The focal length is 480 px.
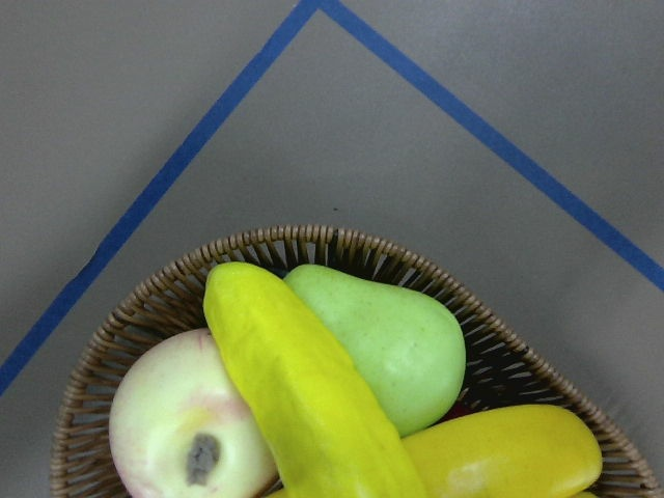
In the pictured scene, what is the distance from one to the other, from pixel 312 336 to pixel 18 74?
0.22 m

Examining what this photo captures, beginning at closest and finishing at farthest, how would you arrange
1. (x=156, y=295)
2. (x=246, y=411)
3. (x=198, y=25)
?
(x=246, y=411) → (x=156, y=295) → (x=198, y=25)

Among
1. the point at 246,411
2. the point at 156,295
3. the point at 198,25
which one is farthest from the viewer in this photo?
the point at 198,25

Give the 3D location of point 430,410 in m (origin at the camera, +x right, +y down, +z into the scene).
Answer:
(0.038, 0.063, 0.184)

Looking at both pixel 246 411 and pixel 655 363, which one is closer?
pixel 246 411

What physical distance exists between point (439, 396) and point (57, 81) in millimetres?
251

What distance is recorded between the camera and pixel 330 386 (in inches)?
6.33

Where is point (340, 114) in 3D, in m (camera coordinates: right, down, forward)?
(0.005, -0.072, 0.258)

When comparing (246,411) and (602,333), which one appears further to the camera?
(602,333)

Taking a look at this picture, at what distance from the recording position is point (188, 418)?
18.2 cm

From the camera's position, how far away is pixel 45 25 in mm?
256

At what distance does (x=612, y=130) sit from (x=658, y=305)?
0.10 metres

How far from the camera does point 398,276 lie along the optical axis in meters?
0.22

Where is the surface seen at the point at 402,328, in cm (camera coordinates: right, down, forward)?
(2.7, 3.2, 18.8)

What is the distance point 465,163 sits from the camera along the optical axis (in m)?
0.26

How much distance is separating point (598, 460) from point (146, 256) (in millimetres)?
231

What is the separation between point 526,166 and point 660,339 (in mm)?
121

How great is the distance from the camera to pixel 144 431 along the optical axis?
7.24 inches

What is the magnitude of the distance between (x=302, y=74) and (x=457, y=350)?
0.536ft

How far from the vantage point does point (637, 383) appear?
10.35 inches

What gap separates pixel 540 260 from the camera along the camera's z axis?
0.26 m

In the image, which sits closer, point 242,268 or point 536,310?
point 242,268

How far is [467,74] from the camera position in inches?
10.14
